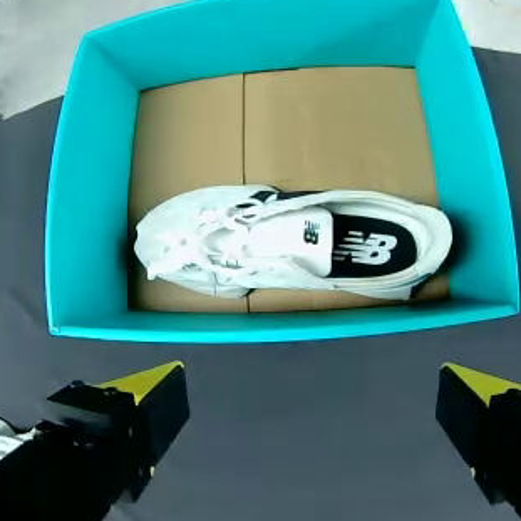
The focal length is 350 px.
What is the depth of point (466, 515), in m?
0.320
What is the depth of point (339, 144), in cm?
37.6
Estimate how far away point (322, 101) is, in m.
0.382
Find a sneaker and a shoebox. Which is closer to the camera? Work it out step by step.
Sneaker: at (215, 240), depth ≈ 28.3 cm
Shoebox: at (297, 54), depth ≈ 35.9 cm
Comparison: 28.3 < 35.9
Answer: sneaker
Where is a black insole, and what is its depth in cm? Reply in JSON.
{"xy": [372, 247], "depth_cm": 31.3}
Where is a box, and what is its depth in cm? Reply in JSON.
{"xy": [394, 25], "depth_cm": 31.0}
